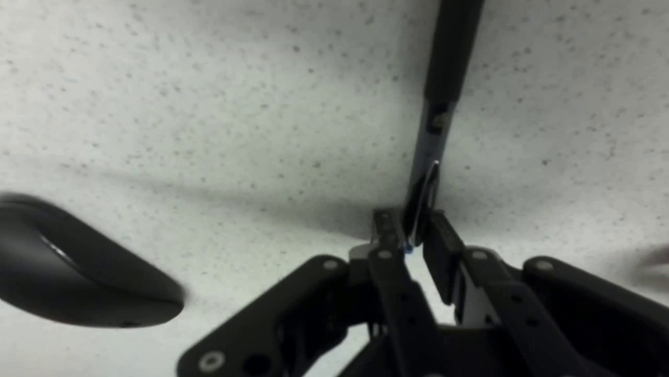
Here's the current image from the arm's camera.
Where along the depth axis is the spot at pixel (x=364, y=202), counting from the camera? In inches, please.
6.6
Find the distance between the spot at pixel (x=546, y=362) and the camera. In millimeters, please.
74
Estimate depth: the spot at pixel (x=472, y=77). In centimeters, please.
12.5
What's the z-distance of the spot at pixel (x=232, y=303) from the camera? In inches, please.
8.7
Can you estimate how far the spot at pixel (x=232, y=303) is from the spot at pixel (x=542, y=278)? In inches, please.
6.5
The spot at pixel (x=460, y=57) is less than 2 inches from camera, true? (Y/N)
N
